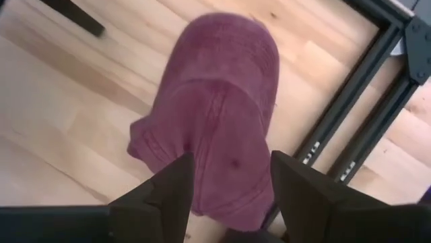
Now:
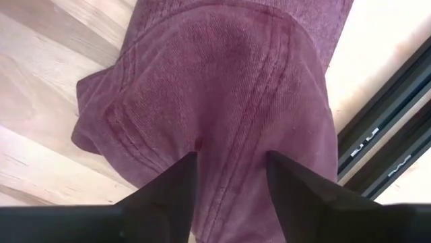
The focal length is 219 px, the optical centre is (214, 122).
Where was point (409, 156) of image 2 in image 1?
[353, 161]
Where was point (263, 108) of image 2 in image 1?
[214, 125]
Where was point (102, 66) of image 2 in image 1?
[142, 116]
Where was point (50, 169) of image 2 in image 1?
[113, 177]
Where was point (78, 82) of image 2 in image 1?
[130, 124]
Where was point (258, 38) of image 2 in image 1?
[210, 94]
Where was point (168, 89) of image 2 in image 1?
[171, 121]
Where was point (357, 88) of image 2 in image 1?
[302, 117]
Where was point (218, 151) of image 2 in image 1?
[195, 149]
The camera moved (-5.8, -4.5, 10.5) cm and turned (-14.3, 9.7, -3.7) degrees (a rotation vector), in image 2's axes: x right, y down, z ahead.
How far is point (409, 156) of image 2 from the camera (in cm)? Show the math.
Same point in image 1: (353, 161)
Lens distortion: small
With the camera's turn undone = (353, 161) rotated by (14.3, -9.7, 3.7) degrees = (303, 112)
Disparity in x = 303 - 409 = -106 px
Pixels from centre = 303 - 214 = 89 px
Depth = (focal length * move right - pixels from centre * move ahead) / disparity = (219 * (-5.8) - 89 * 10.5) / (-106) = (-1270.2 - 934.5) / (-106) = -2204.7 / (-106) = 20.8 cm
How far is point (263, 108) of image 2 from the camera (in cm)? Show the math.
Same point in image 1: (214, 125)
Lens distortion: small
With the camera's turn undone = (214, 125) rotated by (14.3, -9.7, 3.7) degrees = (177, 68)
Disparity in x = 177 - 263 = -86 px
Pixels from centre = 177 - 214 = -37 px
Depth = (focal length * move right - pixels from centre * move ahead) / disparity = (219 * (-5.8) - (-37) * 10.5) / (-86) = (-1270.2 - (-388.5)) / (-86) = -881.7 / (-86) = 10.3 cm
